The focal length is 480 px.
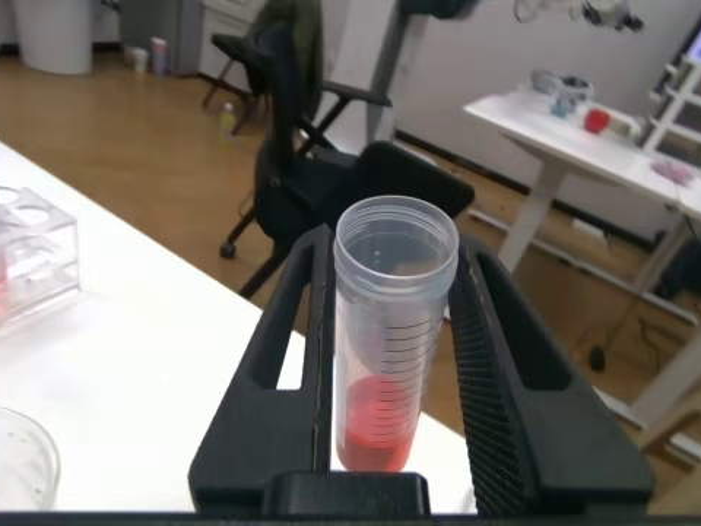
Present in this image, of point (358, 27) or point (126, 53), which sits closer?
point (358, 27)

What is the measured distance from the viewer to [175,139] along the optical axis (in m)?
2.325

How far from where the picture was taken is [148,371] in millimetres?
352

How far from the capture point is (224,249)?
1640 millimetres

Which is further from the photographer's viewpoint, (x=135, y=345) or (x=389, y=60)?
(x=389, y=60)

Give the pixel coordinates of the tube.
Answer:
(392, 344)

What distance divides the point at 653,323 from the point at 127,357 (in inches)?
89.03

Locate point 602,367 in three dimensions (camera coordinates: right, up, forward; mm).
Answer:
(902, -374, 1674)

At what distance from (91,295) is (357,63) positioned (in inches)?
65.61

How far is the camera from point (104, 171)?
1.932m

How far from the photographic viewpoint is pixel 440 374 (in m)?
1.457

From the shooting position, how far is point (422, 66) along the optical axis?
299.6cm

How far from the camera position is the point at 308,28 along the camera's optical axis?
2.397 meters

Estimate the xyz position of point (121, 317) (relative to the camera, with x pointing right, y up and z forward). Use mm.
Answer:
(-187, -45, 387)

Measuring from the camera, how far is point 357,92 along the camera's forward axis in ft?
4.551

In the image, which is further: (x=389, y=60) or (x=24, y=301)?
(x=389, y=60)

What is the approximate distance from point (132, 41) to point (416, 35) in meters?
2.177

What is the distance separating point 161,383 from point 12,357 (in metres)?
0.103
